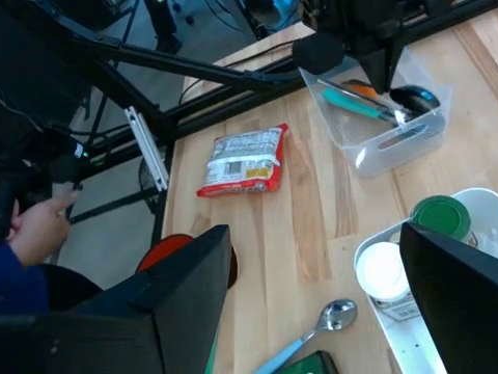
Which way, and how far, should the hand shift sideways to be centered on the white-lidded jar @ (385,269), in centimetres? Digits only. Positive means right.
6.2

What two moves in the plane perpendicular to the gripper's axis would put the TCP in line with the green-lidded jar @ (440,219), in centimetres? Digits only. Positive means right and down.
[10.5, 6.1]

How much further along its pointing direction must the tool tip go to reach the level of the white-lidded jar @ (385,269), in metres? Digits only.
0.124

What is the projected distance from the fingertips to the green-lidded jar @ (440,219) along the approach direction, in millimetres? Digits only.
139

